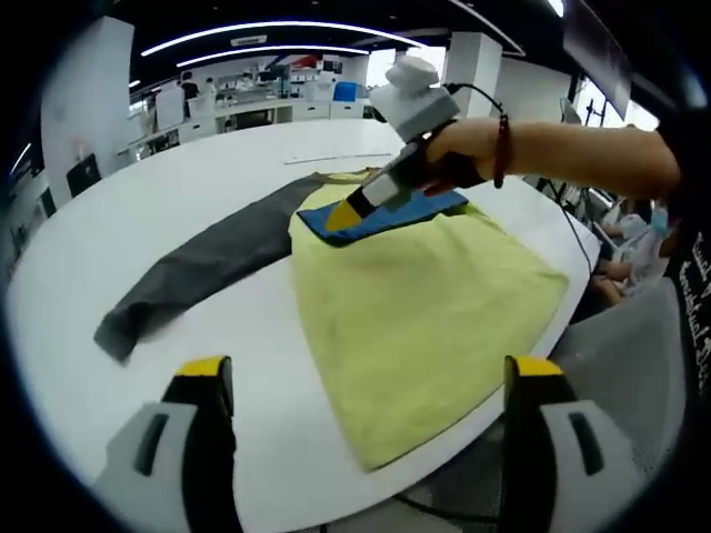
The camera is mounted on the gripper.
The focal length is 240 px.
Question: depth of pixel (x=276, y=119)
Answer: Approx. 249.7 cm

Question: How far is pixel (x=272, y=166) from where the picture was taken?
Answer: Approx. 48.2 cm

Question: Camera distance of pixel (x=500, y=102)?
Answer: Approx. 341.8 cm

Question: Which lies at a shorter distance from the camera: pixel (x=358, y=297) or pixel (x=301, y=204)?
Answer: Pixel (x=358, y=297)

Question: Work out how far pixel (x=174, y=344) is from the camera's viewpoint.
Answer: Approx. 15.8 cm

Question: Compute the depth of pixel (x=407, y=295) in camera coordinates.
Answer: Approx. 23.9 cm

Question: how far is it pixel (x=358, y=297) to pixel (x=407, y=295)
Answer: Approx. 5.1 cm

